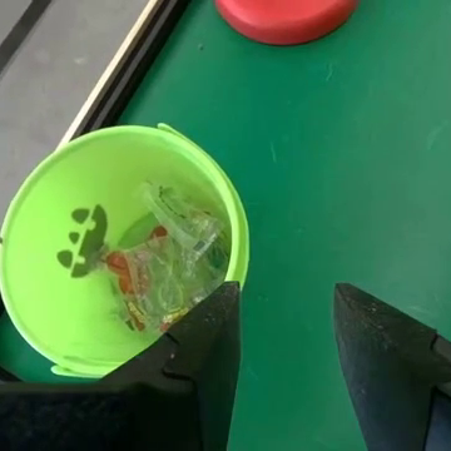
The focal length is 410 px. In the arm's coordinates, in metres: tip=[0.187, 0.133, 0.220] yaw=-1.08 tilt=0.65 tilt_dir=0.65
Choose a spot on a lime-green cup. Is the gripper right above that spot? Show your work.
Lime-green cup: at (77, 208)
Spot straight below the gripper: (300, 332)
Gap right in the image ≈ -0.157 m
Gap up in the image ≈ 0.085 m
Image right, in the arm's axes = (cos(yaw), sin(yaw)) = (cos(-1.08), sin(-1.08)) = (0.471, -0.882)
Image up, in the arm's axes = (-sin(yaw), cos(yaw)) = (0.882, 0.471)
Move = gap right * image right + gap up * image up = -0.157 * (0.471, -0.882) + 0.085 * (0.882, 0.471) = (0.001, 0.179) m
Goal = tip + move = (0.187, 0.133) + (0.001, 0.179) = (0.188, 0.312) m
Distance to move = sqrt(0.001^2 + 0.179^2) = 0.179 m
Lined up (within 0.02 m)? 0.179 >= 0.02, so no
